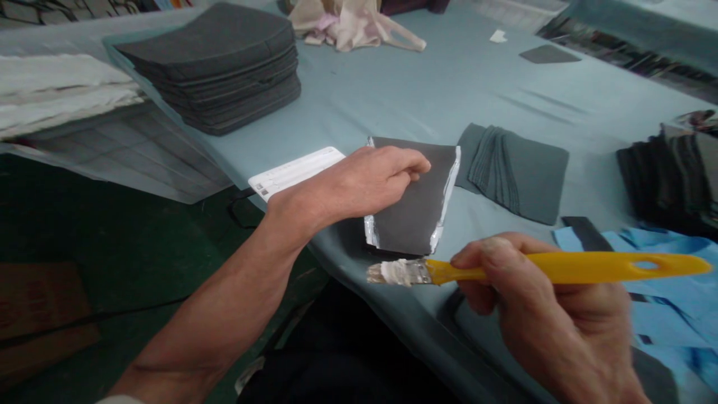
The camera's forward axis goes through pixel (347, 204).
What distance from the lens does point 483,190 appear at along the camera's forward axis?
294mm

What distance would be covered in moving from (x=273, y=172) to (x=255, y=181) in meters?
0.028

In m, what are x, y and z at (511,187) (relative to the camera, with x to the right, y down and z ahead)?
(0.270, -0.037, 0.294)

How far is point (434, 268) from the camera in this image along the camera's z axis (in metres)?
0.132

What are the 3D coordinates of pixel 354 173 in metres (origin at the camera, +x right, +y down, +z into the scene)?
(0.005, -0.030, 0.129)

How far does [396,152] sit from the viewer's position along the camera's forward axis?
0.148 meters

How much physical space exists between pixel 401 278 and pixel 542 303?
80mm

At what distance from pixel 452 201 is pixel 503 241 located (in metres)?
0.199

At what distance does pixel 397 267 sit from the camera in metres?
0.150

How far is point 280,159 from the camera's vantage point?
29.9 cm

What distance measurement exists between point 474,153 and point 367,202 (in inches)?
13.32

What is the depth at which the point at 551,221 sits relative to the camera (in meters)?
0.283

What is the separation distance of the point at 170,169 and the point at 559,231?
120.1 centimetres

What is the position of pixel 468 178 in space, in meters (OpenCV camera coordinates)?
(0.210, -0.062, 0.310)

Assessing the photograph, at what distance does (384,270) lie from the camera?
156 mm

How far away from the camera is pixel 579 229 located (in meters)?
0.281

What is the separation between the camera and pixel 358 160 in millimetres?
140
